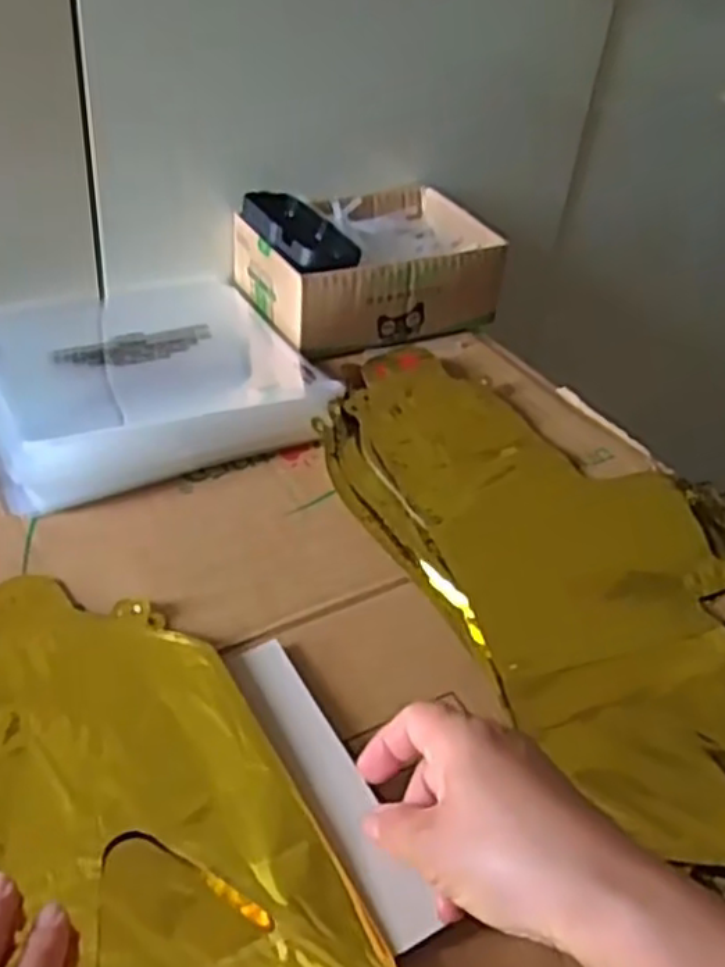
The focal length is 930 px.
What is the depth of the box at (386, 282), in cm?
75.3
